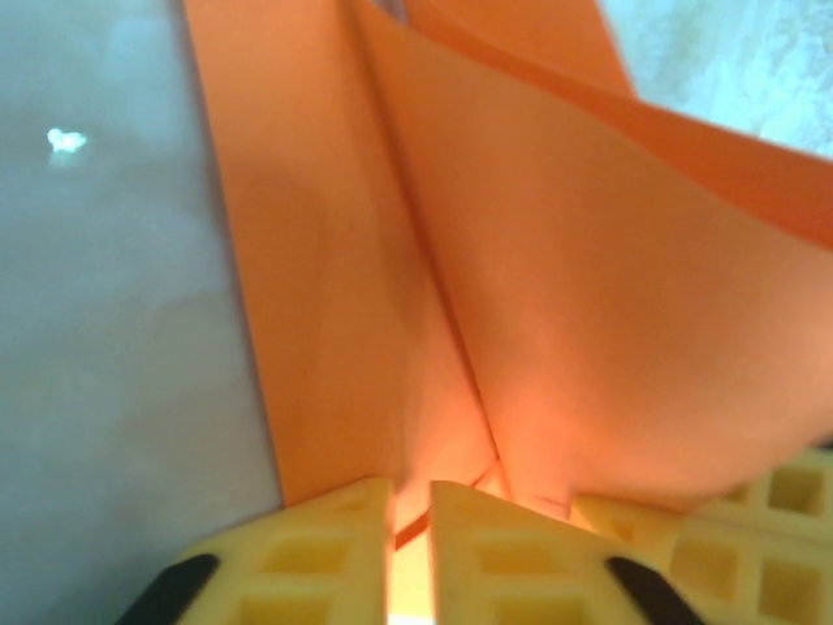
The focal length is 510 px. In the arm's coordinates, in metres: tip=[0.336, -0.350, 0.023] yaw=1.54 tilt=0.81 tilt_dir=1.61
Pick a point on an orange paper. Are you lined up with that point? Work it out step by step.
Orange paper: pixel (562, 279)
Spot straight below the gripper: (401, 496)
Offset right in the image: about 0.013 m
Offset up in the image: about 0.044 m
Image right, in the arm's axes = (cos(yaw), sin(yaw)) = (cos(1.54), sin(1.54)) = (0.031, 1.000)
Image up, in the arm's axes = (-sin(yaw), cos(yaw)) = (-1.000, 0.031)
Move = offset right * image right + offset up * image up = 0.013 * (0.031, 1.000) + 0.044 * (-1.000, 0.031) = (-0.044, 0.014) m
Goal = tip + move = (0.336, -0.350) + (-0.044, 0.014) = (0.292, -0.336) m
Length of the move = sqrt((-0.044)^2 + 0.014^2) = 0.046 m
Lined up (within 0.02 m)? 0.046 >= 0.02, so no
